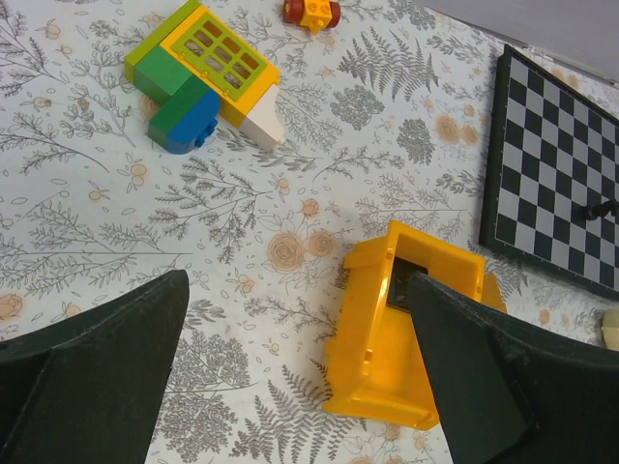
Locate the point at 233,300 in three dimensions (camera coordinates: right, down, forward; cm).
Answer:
(-6.4, 6.1, 35.4)

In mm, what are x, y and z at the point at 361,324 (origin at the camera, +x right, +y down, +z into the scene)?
(52, 79, 337)

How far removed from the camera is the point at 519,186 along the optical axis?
511 millimetres

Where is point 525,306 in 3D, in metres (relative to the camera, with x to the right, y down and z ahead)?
(0.302, 0.097, 0.507)

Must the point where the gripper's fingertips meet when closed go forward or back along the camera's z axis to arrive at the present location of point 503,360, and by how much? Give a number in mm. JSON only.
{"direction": "back", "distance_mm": 68}

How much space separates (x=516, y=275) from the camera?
1.677 ft

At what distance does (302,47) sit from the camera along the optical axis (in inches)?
16.98

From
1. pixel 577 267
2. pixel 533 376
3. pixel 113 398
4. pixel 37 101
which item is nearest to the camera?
pixel 533 376

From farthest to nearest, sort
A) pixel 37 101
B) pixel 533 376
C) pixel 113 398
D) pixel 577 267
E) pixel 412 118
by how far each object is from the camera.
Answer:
pixel 577 267 → pixel 412 118 → pixel 37 101 → pixel 113 398 → pixel 533 376

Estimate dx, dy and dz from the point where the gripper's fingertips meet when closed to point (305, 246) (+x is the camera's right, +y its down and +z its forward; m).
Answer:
(0.005, -0.007, 0.243)

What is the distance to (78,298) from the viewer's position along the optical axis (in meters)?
0.305

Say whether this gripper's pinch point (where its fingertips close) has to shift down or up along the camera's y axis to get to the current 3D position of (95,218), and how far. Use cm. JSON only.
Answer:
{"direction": "up", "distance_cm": 3.2}

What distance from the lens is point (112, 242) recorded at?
0.321 metres

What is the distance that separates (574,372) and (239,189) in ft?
1.109

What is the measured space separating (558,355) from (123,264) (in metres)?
0.322

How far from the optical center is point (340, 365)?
34.4cm

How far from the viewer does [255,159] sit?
1.267 ft

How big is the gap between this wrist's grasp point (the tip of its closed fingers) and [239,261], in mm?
221

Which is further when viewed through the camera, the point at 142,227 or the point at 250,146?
the point at 250,146

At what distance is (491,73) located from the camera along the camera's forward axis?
560mm

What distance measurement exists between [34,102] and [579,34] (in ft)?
2.509

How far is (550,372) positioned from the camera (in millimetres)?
66

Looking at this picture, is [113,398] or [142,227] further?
[142,227]

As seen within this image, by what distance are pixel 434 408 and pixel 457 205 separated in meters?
0.250

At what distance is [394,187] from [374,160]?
3.9cm

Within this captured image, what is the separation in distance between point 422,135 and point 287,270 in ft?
0.835

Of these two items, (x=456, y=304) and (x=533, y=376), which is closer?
(x=533, y=376)
